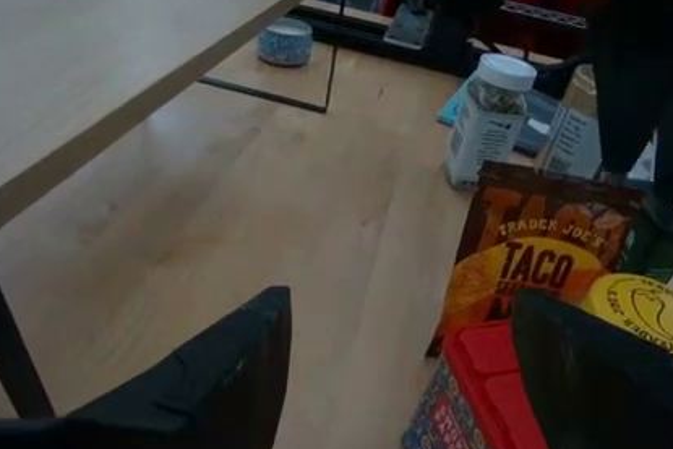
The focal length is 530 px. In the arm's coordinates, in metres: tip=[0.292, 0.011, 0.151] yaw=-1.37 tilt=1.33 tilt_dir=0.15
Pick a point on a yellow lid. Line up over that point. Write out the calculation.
Yellow lid: at (631, 299)
Where the gripper would land: below the image
Gap right in the image ≈ 0.107 m
Gap up in the image ≈ 0.072 m
Image right, in the arm's axes = (cos(yaw), sin(yaw)) = (cos(-1.37), sin(-1.37)) = (0.199, -0.980)
Image up, in the arm's axes = (-sin(yaw), cos(yaw)) = (0.980, 0.199)
Move = gap right × image right + gap up × image up = 0.107 × (0.199, -0.980) + 0.072 × (0.980, 0.199) = (0.092, -0.091) m
Goal = tip + move = (0.292, 0.011) + (0.092, -0.091) = (0.384, -0.080) m
Distance to move = √(0.092² + (-0.091)²) = 0.129 m
Already lined up (within 0.02 m)? 0.129 ≥ 0.02, so no
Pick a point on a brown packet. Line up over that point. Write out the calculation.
Brown packet: at (548, 222)
Where the gripper would land: below the image
Gap right in the image ≈ 0.093 m
Gap up in the image ≈ 0.130 m
Image right, in the arm's axes = (cos(yaw), sin(yaw)) = (cos(-1.37), sin(-1.37)) = (0.199, -0.980)
Image up, in the arm's axes = (-sin(yaw), cos(yaw)) = (0.980, 0.199)
Move = gap right × image right + gap up × image up = 0.093 × (0.199, -0.980) + 0.130 × (0.980, 0.199) = (0.146, -0.065) m
Goal = tip + move = (0.292, 0.011) + (0.146, -0.065) = (0.438, -0.054) m
Distance to move = √(0.146² + (-0.065)²) = 0.160 m
Already lined up (within 0.02 m)? 0.160 ≥ 0.02, so no
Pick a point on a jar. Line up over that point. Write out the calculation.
Jar: at (490, 120)
Where the gripper would land: below the image
Gap right in the image ≈ 0.108 m
Gap up in the image ≈ 0.307 m
Image right, in the arm's axes = (cos(yaw), sin(yaw)) = (cos(-1.37), sin(-1.37)) = (0.199, -0.980)
Image up, in the arm's axes = (-sin(yaw), cos(yaw)) = (0.980, 0.199)
Move = gap right × image right + gap up × image up = 0.108 × (0.199, -0.980) + 0.307 × (0.980, 0.199) = (0.322, -0.045) m
Goal = tip + move = (0.292, 0.011) + (0.322, -0.045) = (0.614, -0.034) m
Distance to move = √(0.322² + (-0.045)²) = 0.325 m
Already lined up (within 0.02 m)? 0.325 ≥ 0.02, so no
